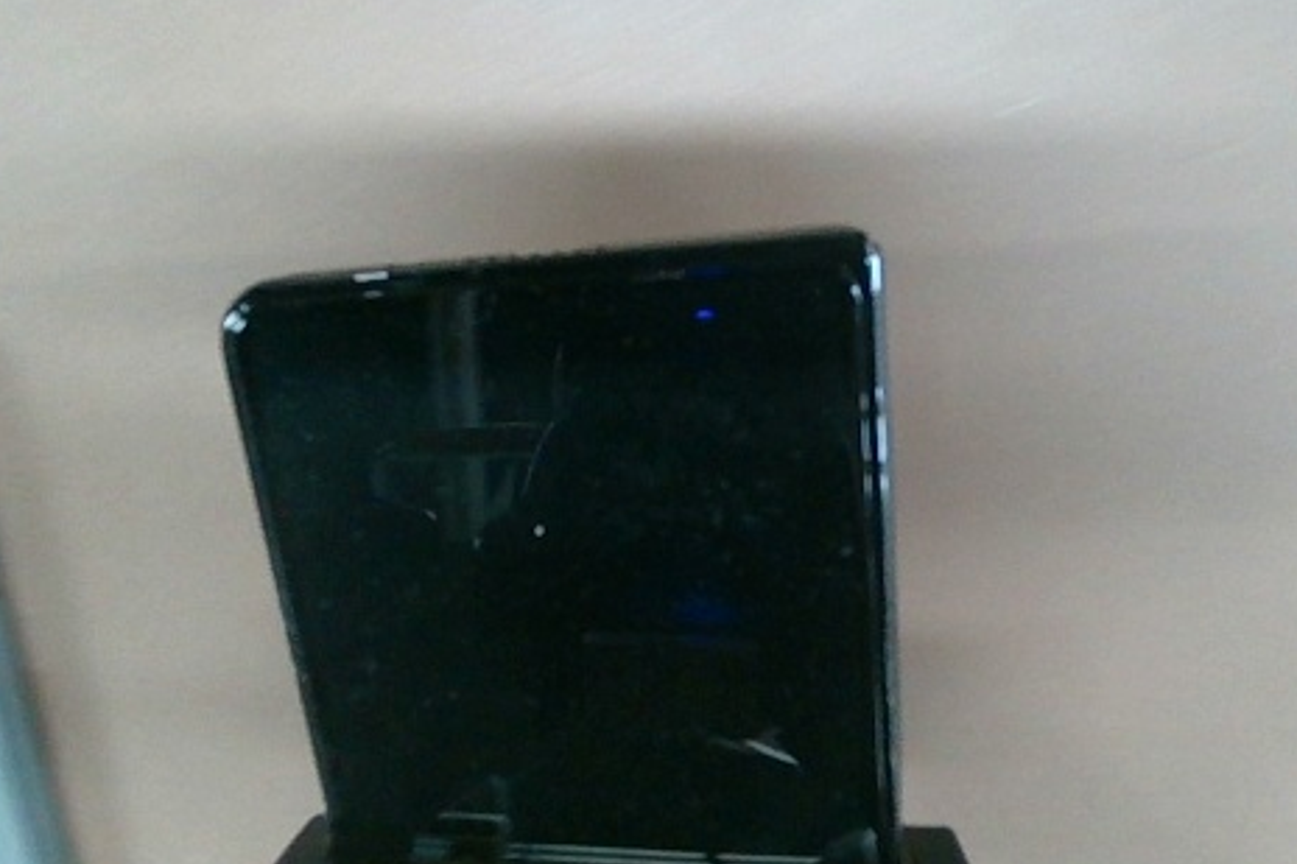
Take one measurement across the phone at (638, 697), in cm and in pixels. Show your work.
Physical span ≈ 7.1 cm
Edge pixels: (310, 726), (892, 676)
Span in pixels = sqrt((892 - 310)^2 + (726 - 676)^2) = 584 px
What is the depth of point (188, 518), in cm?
20.6
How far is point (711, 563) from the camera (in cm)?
11.9
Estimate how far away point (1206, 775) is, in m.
0.22
